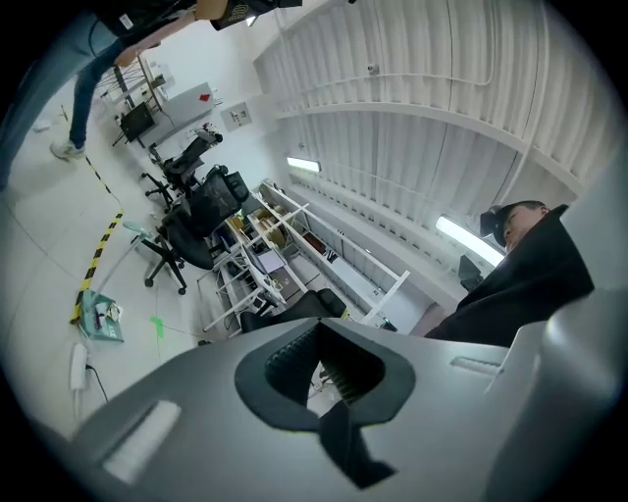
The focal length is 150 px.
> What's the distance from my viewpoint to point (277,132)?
3111 mm.
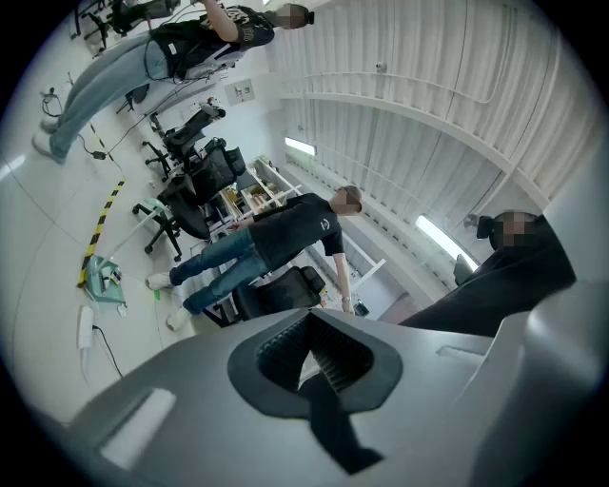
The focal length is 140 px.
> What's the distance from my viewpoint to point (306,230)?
1033 mm.
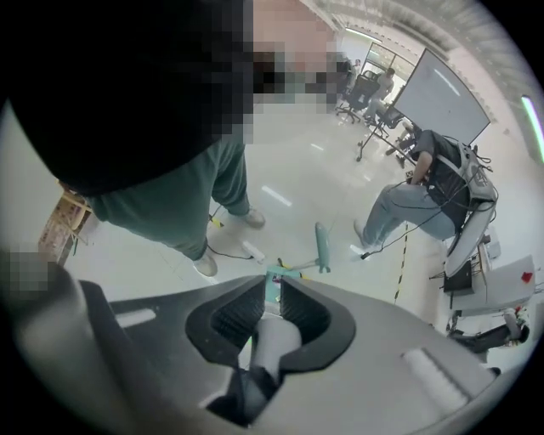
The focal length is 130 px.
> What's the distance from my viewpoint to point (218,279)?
798 mm.
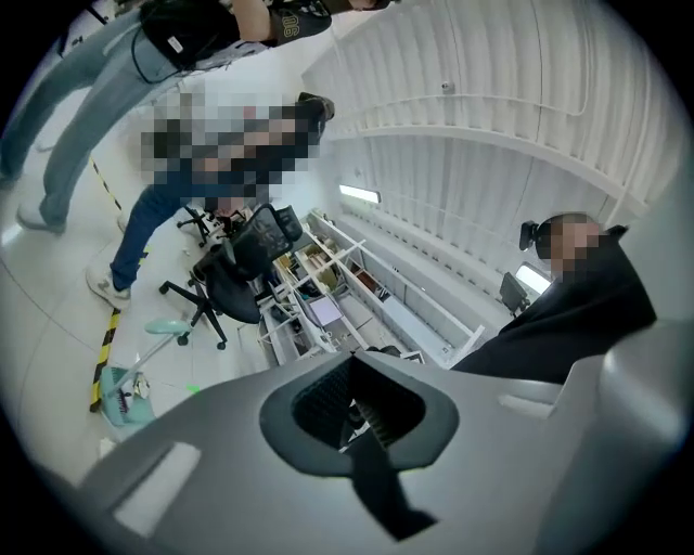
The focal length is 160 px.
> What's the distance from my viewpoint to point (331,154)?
3178 mm.
